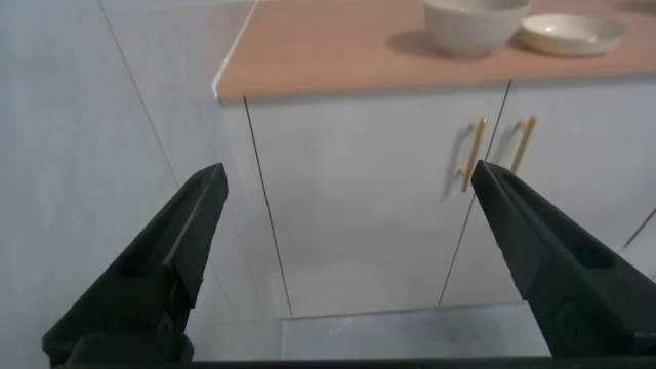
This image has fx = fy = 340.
(1) What distance separates the bowl at <475, 24> from the camera?
[1] 43.4 cm
[2] 78.7 cm
Solution: 1
(2) Along the viewing direction, how far away is the spot at pixel <602, 290>?
[1] 2.2 cm
[2] 3.9 cm
[3] 1.3 cm
[4] 6.8 cm
Solution: 4
(3) Work out how far the spot at pixel <625, 229> is from the camera's viewpoint.
[1] 108.2 cm
[2] 73.4 cm
[3] 49.8 cm
Solution: 2
(4) is the spot at pixel <499, 316> behind the spot at pixel <240, 135> depth-wise
[1] No
[2] Yes
Solution: 2
